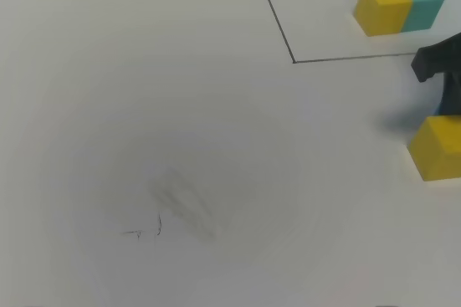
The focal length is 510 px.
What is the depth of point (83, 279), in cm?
36.7
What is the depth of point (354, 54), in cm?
53.4
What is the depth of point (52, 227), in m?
0.39
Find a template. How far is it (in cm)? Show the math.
Position in the image: (397, 13)
Edge pixels: (354, 16), (435, 16)
Apparent span = 435 - 354 = 81 px
Actual span ≈ 8.5 cm
Distance from the camera = focal length * actual span / apparent span = 510 * 8.5 / 81 = 53.5 cm
